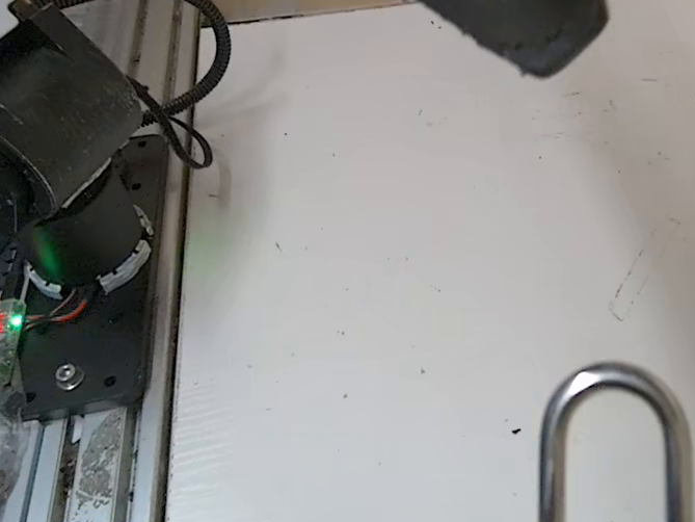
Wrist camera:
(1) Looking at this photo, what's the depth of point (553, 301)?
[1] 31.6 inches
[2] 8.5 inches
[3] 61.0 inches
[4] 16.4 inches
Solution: 4
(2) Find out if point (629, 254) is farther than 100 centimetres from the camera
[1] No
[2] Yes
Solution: 1
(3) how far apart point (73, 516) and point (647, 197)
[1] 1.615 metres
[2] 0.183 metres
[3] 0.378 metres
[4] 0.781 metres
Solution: 3
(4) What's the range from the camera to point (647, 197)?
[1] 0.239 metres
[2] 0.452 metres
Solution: 2
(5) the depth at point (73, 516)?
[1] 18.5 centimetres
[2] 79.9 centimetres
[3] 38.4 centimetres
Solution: 3
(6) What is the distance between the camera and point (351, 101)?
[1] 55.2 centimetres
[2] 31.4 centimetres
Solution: 1
